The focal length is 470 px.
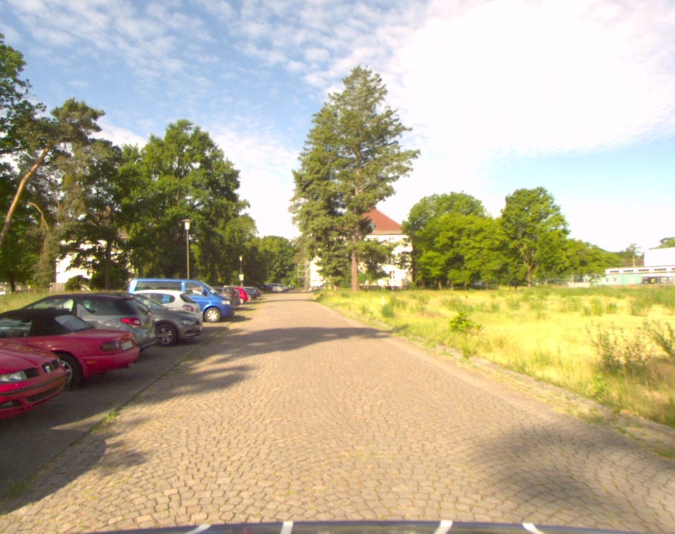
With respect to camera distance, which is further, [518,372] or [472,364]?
[472,364]

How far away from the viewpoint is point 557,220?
167 feet

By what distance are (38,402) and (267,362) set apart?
17.7ft

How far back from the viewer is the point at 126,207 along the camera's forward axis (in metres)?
57.0

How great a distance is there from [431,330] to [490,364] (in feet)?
15.8

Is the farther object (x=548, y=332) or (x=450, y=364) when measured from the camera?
(x=548, y=332)

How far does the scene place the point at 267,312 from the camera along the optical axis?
1064 inches

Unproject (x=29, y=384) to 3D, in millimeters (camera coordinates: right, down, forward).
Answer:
(-3480, 1317, 4886)

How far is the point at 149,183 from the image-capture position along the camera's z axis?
54.8 m

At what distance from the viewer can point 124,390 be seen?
7.48m

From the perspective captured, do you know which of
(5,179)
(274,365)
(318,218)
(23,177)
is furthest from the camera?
(318,218)

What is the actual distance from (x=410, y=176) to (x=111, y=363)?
59582 mm

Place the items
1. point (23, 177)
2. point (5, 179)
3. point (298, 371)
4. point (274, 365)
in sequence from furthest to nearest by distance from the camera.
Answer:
point (5, 179) > point (23, 177) > point (274, 365) > point (298, 371)

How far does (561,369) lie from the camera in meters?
8.00

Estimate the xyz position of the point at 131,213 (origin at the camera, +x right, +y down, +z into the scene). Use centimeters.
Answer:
(-2562, -659, 5584)

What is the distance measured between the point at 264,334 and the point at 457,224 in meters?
55.0

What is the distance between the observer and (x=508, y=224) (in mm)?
51875

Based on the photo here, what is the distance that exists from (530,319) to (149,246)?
52779 mm

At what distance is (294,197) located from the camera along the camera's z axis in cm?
6601

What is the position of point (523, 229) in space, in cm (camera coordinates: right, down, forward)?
(2021, -405, 5462)

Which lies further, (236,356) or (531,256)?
(531,256)

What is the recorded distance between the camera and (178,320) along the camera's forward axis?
12.2m

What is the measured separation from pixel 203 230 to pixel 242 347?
55262 mm
